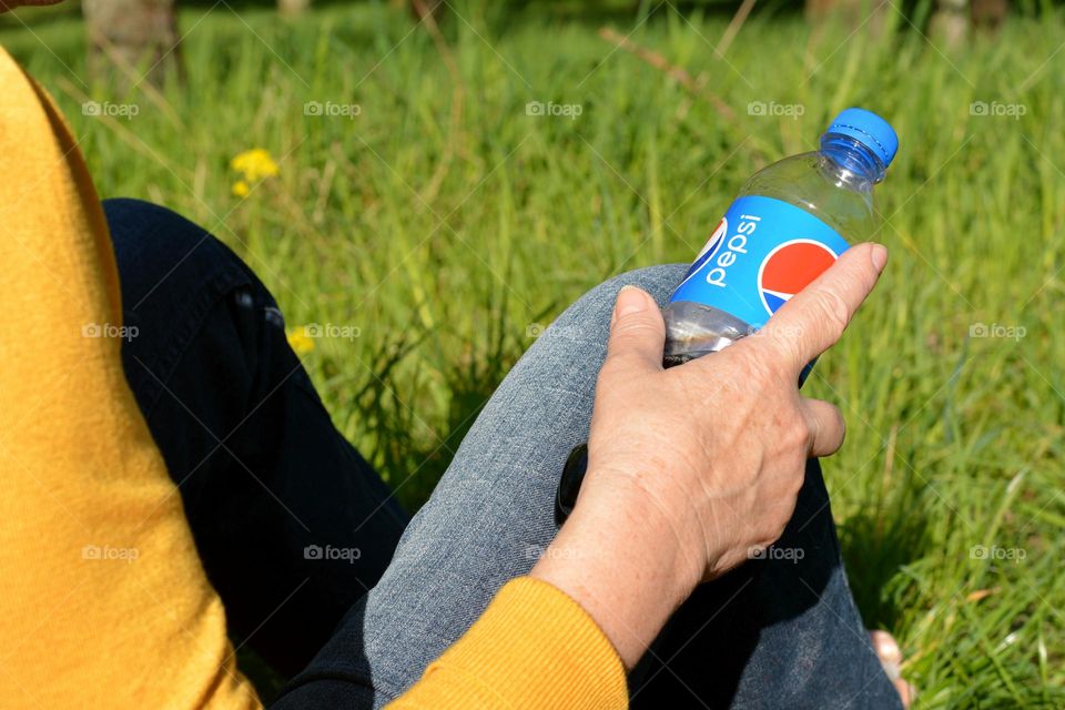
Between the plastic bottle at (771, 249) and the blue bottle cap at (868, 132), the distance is 7 centimeters.
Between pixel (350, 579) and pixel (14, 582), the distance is 33 centimeters.
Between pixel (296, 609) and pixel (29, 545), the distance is 32 centimeters.
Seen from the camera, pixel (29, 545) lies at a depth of 51 centimeters.
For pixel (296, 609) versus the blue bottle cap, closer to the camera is the blue bottle cap.
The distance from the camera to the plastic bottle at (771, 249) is 69 centimeters.
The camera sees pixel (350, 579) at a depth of 82 centimeters.
